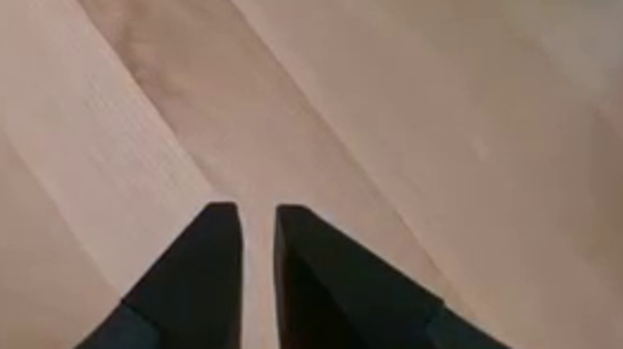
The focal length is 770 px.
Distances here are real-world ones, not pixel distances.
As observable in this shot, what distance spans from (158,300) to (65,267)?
16.9 cm

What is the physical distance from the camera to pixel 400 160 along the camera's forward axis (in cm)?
27.5

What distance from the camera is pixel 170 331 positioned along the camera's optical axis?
6.8cm

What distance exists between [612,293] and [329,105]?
115 millimetres

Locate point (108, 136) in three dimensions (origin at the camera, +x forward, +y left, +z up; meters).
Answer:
(0.247, 0.066, 0.012)

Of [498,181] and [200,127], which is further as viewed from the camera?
[498,181]

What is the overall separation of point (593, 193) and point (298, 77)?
0.113 m

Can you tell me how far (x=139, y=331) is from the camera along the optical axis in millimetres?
68

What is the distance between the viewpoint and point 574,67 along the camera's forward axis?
1.008 feet

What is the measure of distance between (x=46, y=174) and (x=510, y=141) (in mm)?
163

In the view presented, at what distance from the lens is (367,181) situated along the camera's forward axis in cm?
26.9

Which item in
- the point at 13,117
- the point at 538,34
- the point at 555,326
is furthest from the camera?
the point at 538,34

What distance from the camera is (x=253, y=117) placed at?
263mm

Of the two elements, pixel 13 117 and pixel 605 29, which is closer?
pixel 13 117

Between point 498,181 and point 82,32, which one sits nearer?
point 82,32

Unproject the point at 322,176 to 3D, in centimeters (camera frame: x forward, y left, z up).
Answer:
(26.4, -0.3, 0.0)

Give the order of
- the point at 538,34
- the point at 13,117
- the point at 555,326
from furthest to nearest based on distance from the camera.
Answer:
the point at 538,34, the point at 555,326, the point at 13,117

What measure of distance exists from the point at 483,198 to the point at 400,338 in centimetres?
21.6

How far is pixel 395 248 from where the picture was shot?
265mm

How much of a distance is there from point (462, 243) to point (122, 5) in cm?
14.2

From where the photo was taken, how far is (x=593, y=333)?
0.277m

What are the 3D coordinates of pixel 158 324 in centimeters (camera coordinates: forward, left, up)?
(6.9, 1.4, -1.3)

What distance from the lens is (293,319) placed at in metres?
0.096
